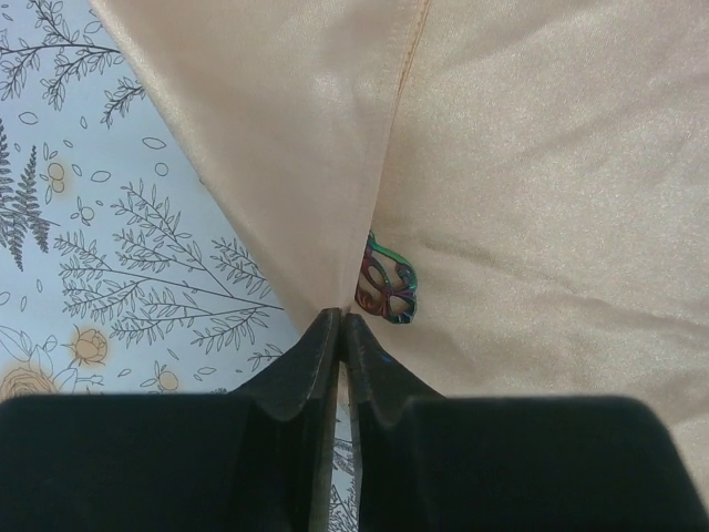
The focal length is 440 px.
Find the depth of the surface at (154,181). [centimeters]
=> 18.7 centimeters.
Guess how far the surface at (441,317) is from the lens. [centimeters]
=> 16.6 centimeters.
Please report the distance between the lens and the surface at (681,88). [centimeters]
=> 13.5 centimeters.
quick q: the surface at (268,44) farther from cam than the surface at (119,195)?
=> No.
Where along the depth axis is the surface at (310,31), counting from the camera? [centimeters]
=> 15.8 centimeters.
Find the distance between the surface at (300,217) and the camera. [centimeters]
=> 17.2 centimeters.
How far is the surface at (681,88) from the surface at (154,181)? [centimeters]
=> 19.6 centimeters.
